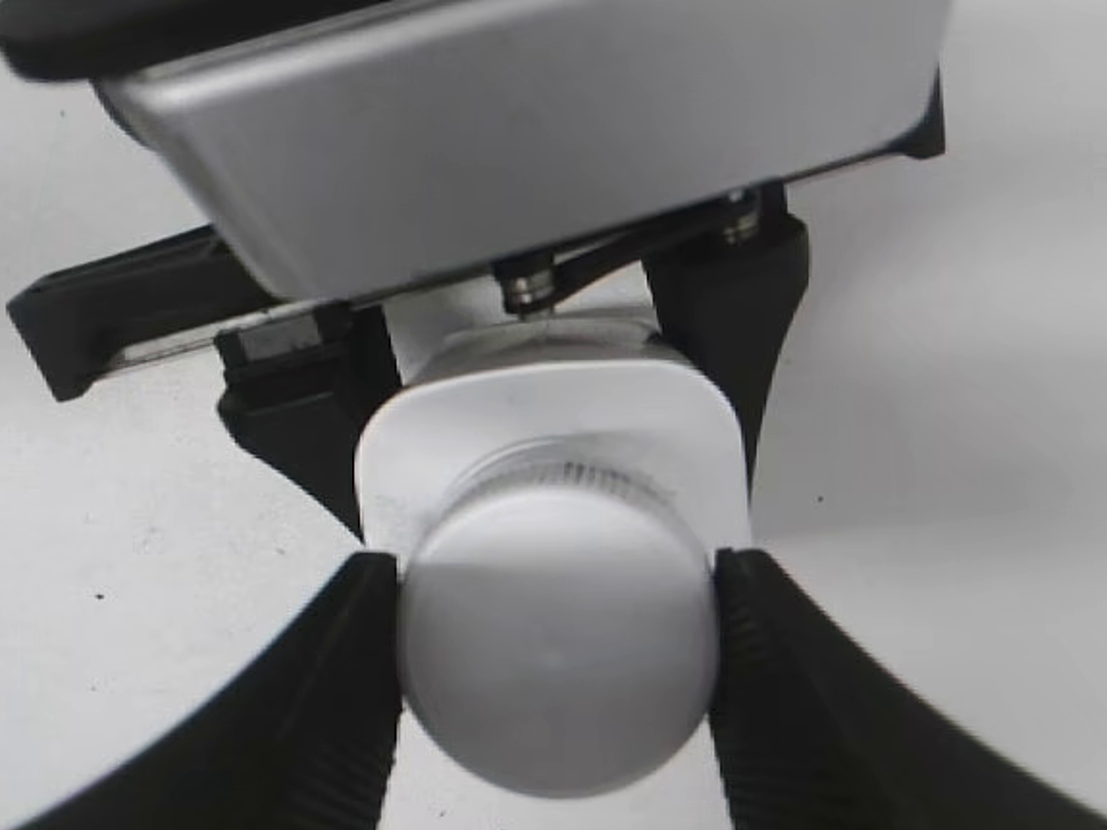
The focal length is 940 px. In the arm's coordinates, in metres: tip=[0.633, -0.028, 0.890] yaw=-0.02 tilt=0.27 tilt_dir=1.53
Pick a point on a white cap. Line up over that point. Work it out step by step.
White cap: at (555, 640)
Going straight down, the gripper lands at: (559, 624)
Offset right in the picture ≈ -0.001 m
Offset up in the picture ≈ 0.002 m
Picture right, in the arm's axes = (cos(yaw), sin(yaw)) = (cos(-0.02), sin(-0.02)) = (1.000, -0.020)
Picture up, in the arm's axes = (-sin(yaw), cos(yaw)) = (0.020, 1.000)
Move = offset right × picture right + offset up × picture up = -0.001 × (1.000, -0.020) + 0.002 × (0.020, 1.000) = (-0.001, 0.002) m
Target = tip + move = (0.633, -0.028) + (-0.001, 0.002) = (0.632, -0.026) m
Distance to move = √((-0.001)² + 0.002²) = 0.002 m
Already lined up (within 0.02 m)? 0.002 < 0.02, so yes
